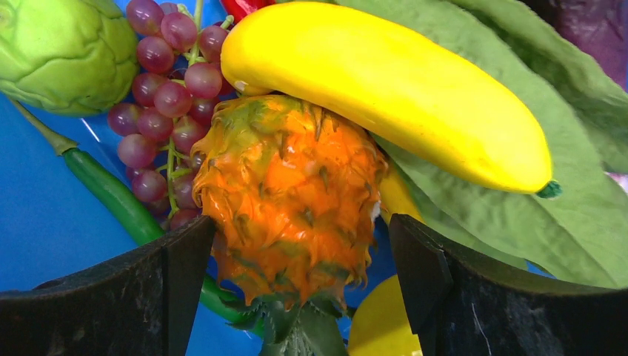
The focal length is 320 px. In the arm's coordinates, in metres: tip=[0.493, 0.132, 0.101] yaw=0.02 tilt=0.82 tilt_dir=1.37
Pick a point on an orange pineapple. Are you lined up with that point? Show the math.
Orange pineapple: at (291, 173)
Where the gripper would land if lowered vertically: (301, 219)
Error right in the picture ≈ -0.009 m
Error up in the picture ≈ 0.023 m
Picture right, in the arm's axes = (cos(yaw), sin(yaw)) = (cos(0.02), sin(0.02)) = (1.000, 0.020)
Picture up, in the arm's axes = (-sin(yaw), cos(yaw)) = (-0.020, 1.000)
Move = error right × picture right + error up × picture up = -0.009 × (1.000, 0.020) + 0.023 × (-0.020, 1.000) = (-0.009, 0.023) m
Goal = tip + move = (0.493, 0.132) + (-0.009, 0.023) = (0.484, 0.155) m
Distance to move = √((-0.009)² + 0.023²) = 0.025 m
Lined up (within 0.02 m)? 0.025 ≥ 0.02, so no
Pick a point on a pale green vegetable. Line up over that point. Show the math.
Pale green vegetable: at (68, 44)
Where the gripper would land if lowered vertically: (301, 219)
Error right in the picture ≈ -0.096 m
Error up in the picture ≈ 0.077 m
Picture right, in the arm's axes = (cos(yaw), sin(yaw)) = (cos(0.02), sin(0.02)) = (1.000, 0.020)
Picture up, in the arm's axes = (-sin(yaw), cos(yaw)) = (-0.020, 1.000)
Move = error right × picture right + error up × picture up = -0.096 × (1.000, 0.020) + 0.077 × (-0.020, 1.000) = (-0.098, 0.075) m
Goal = tip + move = (0.493, 0.132) + (-0.098, 0.075) = (0.395, 0.207) m
Distance to move = √((-0.098)² + 0.075²) = 0.123 m
Lined up already (within 0.02 m)? 0.123 ≥ 0.02, so no
